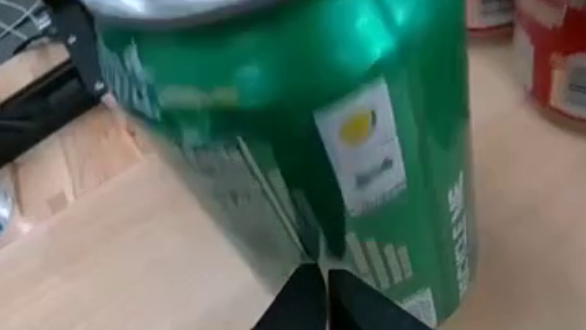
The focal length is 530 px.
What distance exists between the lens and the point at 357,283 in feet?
0.306

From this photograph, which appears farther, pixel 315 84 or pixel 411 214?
pixel 411 214

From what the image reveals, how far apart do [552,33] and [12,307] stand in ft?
0.730

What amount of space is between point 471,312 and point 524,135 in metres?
0.069

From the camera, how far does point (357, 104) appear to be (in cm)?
7.9

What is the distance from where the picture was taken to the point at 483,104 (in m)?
0.203

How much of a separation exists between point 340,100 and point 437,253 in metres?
0.064

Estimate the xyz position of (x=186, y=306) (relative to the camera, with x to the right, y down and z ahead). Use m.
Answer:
(-0.039, 0.051, 0.189)

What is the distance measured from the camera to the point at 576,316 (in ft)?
0.480

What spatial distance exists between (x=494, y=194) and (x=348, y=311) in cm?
11.4

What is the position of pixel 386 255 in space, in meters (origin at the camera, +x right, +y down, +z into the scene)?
(0.020, 0.020, 0.115)

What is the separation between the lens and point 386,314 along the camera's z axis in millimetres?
80

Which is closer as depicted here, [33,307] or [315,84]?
[315,84]

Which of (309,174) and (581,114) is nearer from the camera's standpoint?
(309,174)

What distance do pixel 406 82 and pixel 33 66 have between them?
62.9 cm

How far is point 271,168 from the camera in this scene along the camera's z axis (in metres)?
0.086

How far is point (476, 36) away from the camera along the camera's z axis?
0.219m

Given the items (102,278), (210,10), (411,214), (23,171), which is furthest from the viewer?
(23,171)

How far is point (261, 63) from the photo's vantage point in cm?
7.3

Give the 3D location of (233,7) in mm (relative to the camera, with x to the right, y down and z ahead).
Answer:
(-8, -20, 69)

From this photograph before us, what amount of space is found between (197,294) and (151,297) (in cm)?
1.9

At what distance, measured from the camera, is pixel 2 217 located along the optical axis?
1.503ft

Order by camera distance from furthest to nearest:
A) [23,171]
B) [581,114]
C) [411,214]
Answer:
[23,171], [581,114], [411,214]
